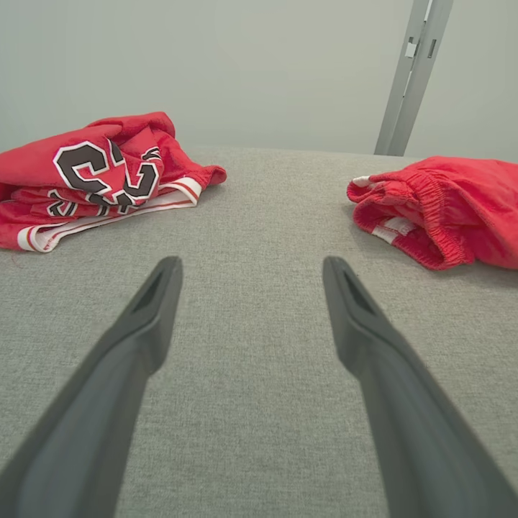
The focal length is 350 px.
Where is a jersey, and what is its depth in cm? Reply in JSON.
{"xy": [69, 188], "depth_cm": 28.8}
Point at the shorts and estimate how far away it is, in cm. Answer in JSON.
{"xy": [501, 216], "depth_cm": 26.6}
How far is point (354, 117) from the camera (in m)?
0.79
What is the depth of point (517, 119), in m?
0.78
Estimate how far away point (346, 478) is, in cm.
18.5
